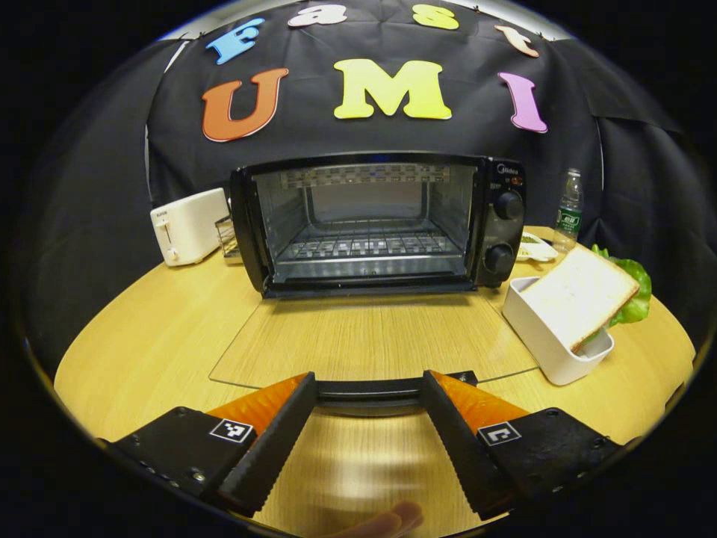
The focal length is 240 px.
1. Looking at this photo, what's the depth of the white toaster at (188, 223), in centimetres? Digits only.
39.4
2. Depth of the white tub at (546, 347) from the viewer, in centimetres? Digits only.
15.0
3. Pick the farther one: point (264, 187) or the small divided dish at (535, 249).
small divided dish at (535, 249)
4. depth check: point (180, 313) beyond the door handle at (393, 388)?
Yes.
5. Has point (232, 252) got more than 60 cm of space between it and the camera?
No.
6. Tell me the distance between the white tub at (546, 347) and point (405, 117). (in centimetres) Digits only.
64.3
